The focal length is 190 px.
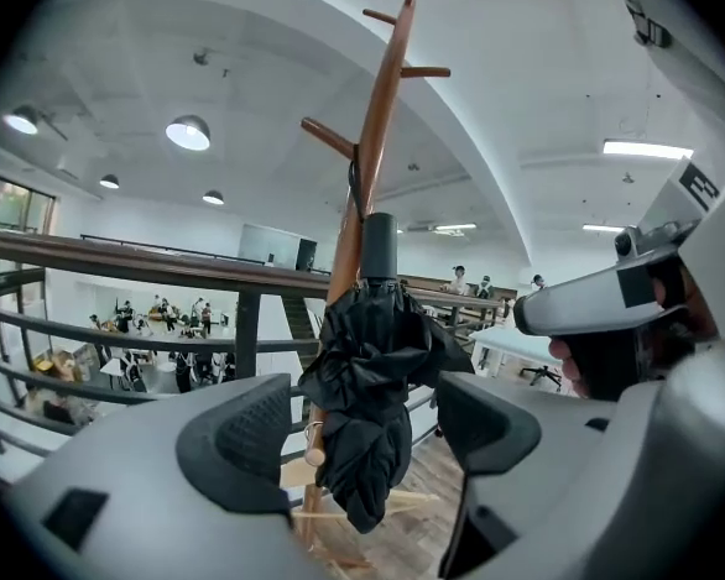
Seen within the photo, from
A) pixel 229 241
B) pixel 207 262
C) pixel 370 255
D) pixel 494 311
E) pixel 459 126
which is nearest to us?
pixel 370 255

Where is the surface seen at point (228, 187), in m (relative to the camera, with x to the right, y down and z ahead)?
(-3.515, -2.644, 3.896)

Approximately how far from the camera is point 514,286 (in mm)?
4191

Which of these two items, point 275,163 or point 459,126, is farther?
point 275,163

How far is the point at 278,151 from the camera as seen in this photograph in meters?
3.30

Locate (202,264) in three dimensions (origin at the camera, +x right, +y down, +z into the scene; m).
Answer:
(-0.394, -0.061, 0.378)

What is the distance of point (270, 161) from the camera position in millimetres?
3637

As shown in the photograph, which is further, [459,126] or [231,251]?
[231,251]

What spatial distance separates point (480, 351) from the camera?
46.71 inches

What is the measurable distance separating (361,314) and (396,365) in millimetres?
45

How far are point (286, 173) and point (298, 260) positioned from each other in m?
2.82

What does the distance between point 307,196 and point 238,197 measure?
6.536 feet

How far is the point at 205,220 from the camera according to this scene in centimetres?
411.1

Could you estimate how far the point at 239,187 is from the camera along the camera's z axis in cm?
407.5

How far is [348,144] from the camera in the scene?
18.8 cm

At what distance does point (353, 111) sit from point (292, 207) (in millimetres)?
3546

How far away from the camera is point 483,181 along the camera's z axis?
147.7 cm

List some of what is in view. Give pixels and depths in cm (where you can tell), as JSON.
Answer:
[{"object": "railing", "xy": [124, 261]}, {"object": "wooden coat stand", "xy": [373, 132], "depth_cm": 17.2}, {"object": "umbrella", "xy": [364, 385]}]
